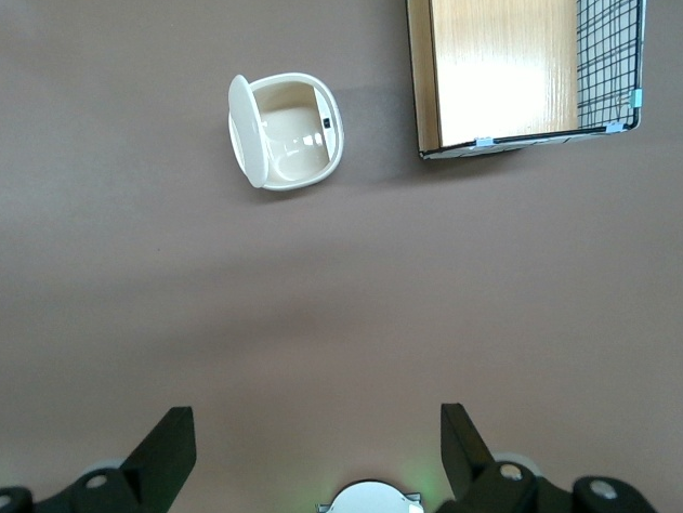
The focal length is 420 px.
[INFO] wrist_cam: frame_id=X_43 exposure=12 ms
[request] How far into the scene is the spot at pixel (188, 260), counting from the camera? Round it.
[reply] 0.67 m
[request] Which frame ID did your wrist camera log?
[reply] X_43
[request] Is the trash can located at (283, 128) farther from the camera than the lid located at (243, 132), or is it the other way around?
[reply] the trash can
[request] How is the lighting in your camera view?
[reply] The scene is fairly evenly lit, with soft shadows and a bright glare on the wooden panel.
[request] What's the length of the vector from the lid located at (243, 132) to the spot at pixel (670, 277)? Round it.
[reply] 0.70 m
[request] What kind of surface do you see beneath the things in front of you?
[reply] A plain, smooth greyish-brown surface
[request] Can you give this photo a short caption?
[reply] Open white container near a wire-sided box
